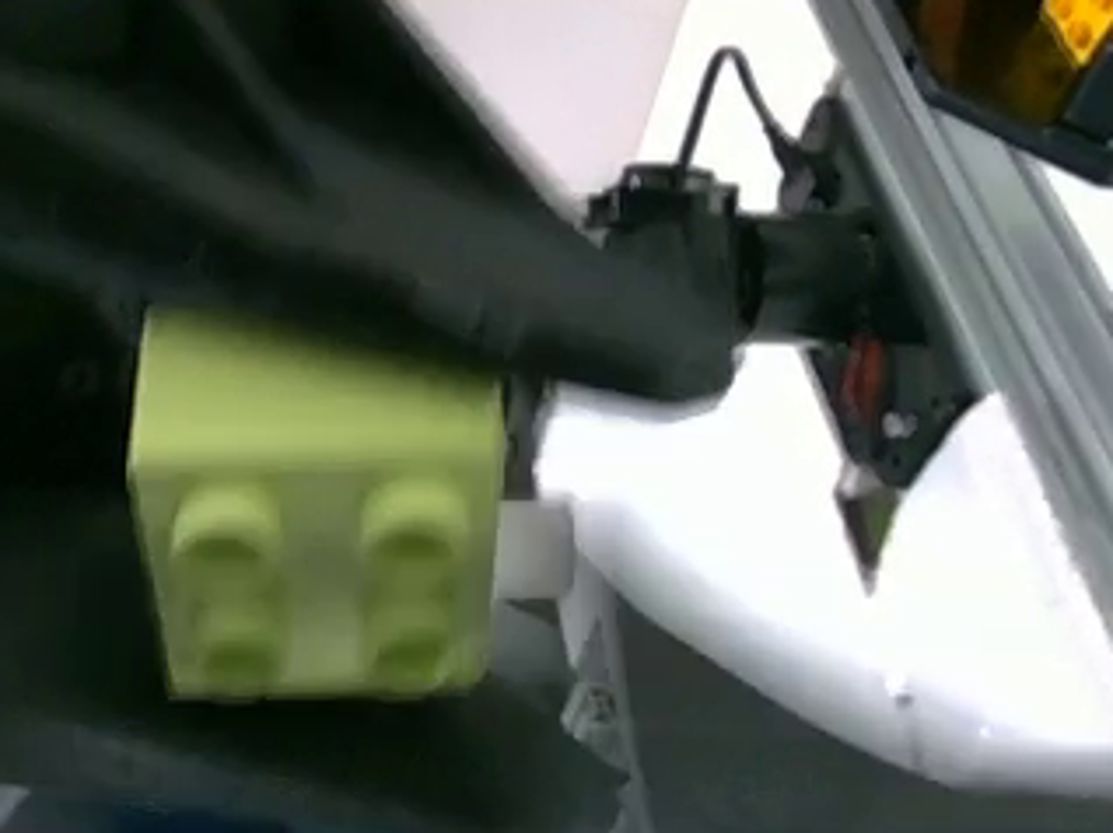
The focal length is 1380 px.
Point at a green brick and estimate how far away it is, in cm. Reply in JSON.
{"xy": [316, 484], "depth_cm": 11.7}
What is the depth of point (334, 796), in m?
0.136
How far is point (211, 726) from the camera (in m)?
0.137
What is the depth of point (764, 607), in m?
0.759
